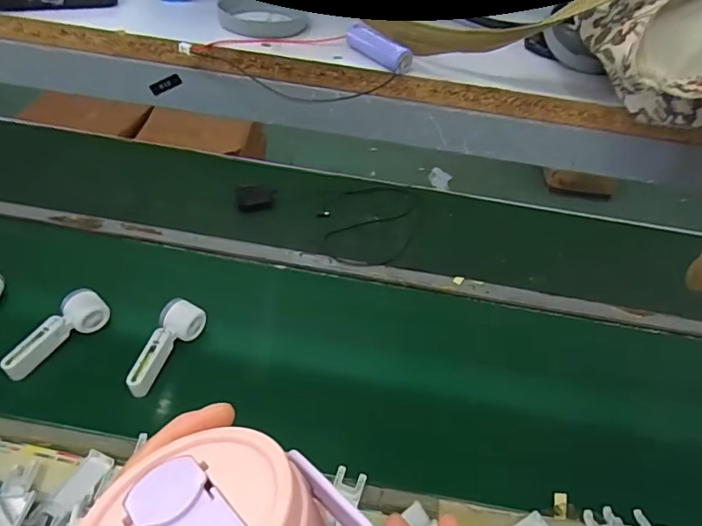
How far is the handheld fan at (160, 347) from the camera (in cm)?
77.4
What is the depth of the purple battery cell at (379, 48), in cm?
29.6
